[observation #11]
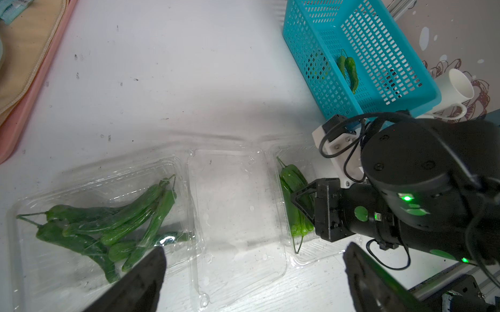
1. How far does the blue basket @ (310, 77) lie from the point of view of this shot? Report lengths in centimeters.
40.0
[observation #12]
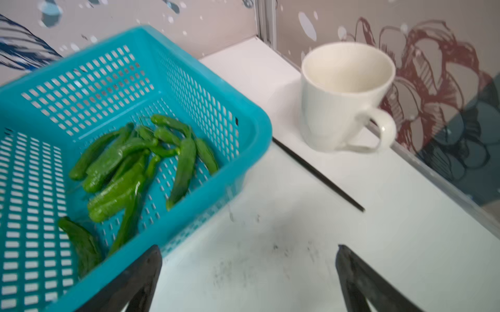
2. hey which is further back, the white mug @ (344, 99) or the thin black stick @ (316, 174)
thin black stick
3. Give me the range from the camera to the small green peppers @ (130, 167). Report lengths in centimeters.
24.4
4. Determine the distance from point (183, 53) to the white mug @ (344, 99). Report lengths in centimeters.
20.0
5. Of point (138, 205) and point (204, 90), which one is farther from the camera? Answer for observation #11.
point (204, 90)
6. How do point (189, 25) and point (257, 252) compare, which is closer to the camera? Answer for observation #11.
point (257, 252)
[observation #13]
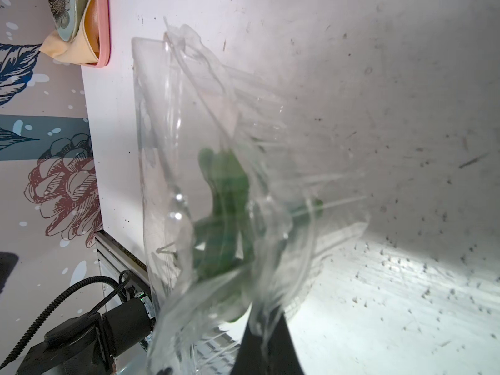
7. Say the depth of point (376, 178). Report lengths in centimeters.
12.0
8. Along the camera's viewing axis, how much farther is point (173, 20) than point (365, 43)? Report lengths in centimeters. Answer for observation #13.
11.3
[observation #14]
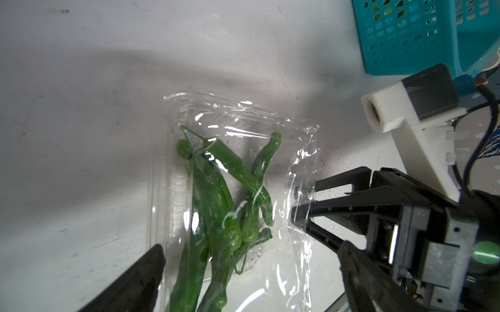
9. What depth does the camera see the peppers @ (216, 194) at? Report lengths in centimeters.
14.7
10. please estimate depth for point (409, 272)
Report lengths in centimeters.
12.1
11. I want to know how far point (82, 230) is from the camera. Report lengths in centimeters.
12.5
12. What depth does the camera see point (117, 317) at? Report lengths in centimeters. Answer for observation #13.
34.5
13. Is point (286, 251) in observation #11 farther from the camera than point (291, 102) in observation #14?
Yes
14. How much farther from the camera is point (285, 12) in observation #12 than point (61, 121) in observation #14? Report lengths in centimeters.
27.7
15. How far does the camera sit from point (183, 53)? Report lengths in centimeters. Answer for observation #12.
22.7
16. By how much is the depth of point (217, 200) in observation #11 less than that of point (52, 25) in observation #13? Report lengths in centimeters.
17.6
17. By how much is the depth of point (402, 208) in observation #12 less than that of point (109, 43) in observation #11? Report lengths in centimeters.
14.0
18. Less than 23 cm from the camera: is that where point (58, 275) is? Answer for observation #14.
Yes
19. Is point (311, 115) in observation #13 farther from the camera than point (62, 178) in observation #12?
No
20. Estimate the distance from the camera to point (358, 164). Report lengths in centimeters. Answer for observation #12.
22.1
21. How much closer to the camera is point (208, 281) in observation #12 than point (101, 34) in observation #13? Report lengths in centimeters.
14.9
